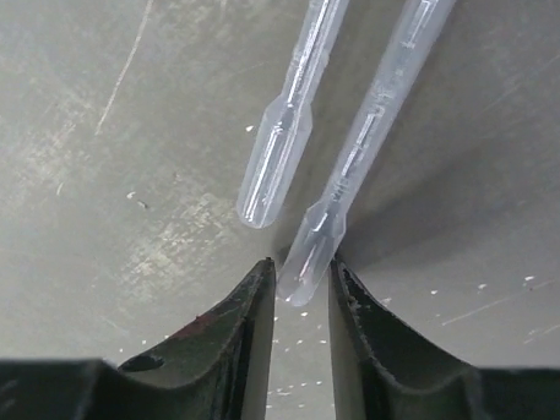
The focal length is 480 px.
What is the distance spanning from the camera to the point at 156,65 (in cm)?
11.8

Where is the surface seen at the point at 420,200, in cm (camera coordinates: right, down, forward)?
(3.8, -0.3, 12.7)

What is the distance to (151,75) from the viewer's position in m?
0.120

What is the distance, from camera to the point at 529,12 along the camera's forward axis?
0.299 feet

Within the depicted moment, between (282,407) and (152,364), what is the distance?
15.6 centimetres

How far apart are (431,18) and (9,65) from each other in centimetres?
10.7

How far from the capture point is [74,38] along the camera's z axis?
0.119 m

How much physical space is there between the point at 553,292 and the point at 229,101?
0.108 meters

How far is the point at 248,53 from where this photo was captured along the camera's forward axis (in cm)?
11.1

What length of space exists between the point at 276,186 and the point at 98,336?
0.400 ft

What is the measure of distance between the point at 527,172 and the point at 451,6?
0.150 feet

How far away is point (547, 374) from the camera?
3.3 cm

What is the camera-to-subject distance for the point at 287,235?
14.6 cm

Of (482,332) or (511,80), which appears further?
(482,332)

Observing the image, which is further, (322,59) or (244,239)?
(244,239)

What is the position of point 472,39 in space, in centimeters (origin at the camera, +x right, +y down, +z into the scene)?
(4.0, -3.6, 9.7)

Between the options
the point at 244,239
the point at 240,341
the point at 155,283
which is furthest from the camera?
the point at 155,283

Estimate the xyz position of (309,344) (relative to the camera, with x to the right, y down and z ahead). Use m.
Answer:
(0.011, 0.050, 0.180)

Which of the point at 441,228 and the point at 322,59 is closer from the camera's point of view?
the point at 322,59

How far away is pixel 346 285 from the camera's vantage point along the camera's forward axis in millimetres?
117

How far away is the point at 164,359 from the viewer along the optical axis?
0.075m

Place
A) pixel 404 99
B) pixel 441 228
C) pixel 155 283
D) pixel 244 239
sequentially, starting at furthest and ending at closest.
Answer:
pixel 155 283 → pixel 244 239 → pixel 441 228 → pixel 404 99

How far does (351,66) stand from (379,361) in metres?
0.066
